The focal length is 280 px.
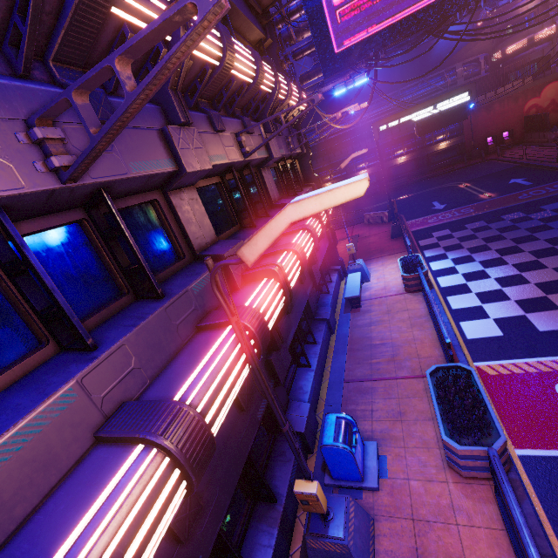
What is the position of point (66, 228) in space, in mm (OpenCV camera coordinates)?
(-2697, -637, 3545)

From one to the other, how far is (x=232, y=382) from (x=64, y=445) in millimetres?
1653

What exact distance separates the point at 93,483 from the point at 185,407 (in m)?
0.84

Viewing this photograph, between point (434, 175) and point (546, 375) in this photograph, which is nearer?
point (546, 375)

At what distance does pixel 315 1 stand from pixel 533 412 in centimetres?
2029

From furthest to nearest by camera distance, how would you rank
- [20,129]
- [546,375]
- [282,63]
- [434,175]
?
[434,175] → [282,63] → [546,375] → [20,129]

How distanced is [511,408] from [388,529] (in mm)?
3964

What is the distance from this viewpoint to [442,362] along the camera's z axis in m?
8.09

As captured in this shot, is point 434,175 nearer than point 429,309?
No

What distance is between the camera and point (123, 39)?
359 cm

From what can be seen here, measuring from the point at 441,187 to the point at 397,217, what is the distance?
36.1 ft

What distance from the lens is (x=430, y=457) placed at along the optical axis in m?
5.94

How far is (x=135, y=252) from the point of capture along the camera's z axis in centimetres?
375

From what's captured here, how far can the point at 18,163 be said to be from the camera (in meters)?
2.59

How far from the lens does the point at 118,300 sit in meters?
3.82

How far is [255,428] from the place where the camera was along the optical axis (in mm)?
5129

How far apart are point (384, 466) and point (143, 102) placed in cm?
757

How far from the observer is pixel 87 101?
2.59 m

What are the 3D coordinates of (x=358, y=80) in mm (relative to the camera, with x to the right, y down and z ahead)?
(1662, -4132, 5812)

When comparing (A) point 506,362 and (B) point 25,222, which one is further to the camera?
(A) point 506,362

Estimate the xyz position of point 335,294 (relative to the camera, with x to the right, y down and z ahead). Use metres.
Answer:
(2.72, 0.74, 13.51)

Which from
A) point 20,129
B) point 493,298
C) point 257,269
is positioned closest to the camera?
point 20,129

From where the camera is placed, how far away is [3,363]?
108 inches
